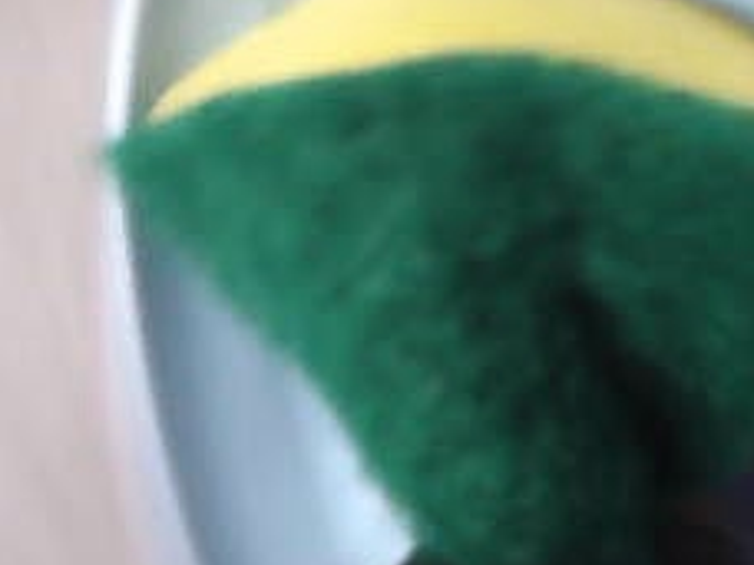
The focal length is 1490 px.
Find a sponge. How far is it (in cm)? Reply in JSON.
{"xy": [567, 232], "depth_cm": 11.4}
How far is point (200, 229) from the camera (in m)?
0.119
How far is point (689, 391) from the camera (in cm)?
11.7
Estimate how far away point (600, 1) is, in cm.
12.4
